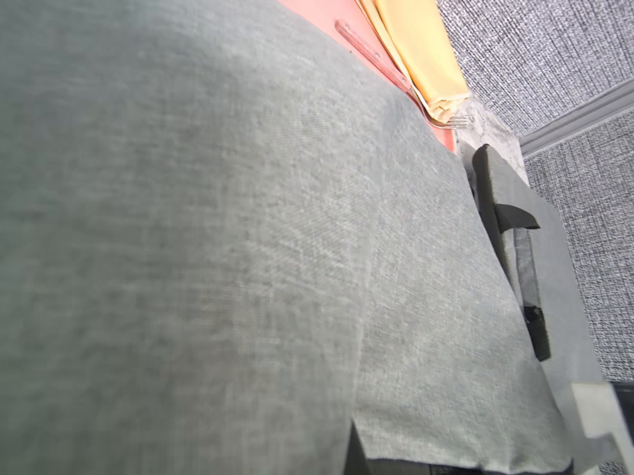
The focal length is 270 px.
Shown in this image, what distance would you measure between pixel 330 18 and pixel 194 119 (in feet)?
0.919

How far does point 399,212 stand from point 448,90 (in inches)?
12.56

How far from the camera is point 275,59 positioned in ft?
0.362

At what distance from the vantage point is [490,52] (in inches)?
19.83

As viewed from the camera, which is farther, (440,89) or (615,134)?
(615,134)

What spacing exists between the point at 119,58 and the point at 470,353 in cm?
20.6

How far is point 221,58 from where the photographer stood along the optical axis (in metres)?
0.094

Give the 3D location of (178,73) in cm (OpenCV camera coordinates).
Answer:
(-4.5, -4.9, 8.3)

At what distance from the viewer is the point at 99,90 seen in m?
0.071

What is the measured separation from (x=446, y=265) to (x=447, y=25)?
0.476m

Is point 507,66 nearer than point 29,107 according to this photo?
No

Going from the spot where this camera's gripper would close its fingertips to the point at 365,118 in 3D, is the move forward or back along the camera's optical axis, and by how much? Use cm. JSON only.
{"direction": "forward", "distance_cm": 4.3}

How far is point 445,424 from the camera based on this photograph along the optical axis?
0.130 meters

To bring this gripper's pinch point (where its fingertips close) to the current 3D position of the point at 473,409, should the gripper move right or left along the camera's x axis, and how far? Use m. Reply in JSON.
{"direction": "right", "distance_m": 0.087}

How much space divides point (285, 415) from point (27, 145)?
0.283ft

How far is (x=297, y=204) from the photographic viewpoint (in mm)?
90

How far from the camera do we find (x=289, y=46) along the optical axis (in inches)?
4.74

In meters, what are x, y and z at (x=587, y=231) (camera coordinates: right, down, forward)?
(0.547, -0.012, 0.566)

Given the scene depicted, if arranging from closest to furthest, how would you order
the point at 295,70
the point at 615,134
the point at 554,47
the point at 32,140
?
1. the point at 32,140
2. the point at 295,70
3. the point at 554,47
4. the point at 615,134

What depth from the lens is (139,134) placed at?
2.82 inches

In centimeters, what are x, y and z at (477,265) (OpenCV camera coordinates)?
(11.9, 2.0, 20.5)

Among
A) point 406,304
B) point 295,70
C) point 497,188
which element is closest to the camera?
point 295,70

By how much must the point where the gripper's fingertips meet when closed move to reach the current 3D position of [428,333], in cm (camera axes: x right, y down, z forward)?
(6.3, -0.3, 4.8)

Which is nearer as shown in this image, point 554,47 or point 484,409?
point 484,409

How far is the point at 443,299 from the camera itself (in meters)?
0.162

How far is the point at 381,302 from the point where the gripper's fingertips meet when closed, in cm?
5.2
